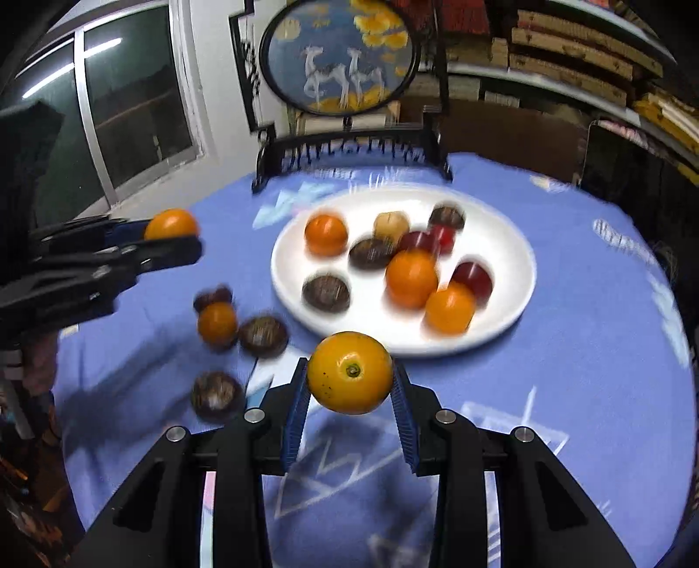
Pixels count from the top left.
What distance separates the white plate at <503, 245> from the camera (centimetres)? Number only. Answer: 25.3
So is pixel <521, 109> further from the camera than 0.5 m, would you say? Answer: yes
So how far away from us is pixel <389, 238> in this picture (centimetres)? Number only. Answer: 27.4
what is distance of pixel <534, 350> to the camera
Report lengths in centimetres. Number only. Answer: 17.9
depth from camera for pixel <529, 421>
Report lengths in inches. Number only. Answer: 5.5
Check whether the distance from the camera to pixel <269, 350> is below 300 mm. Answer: yes
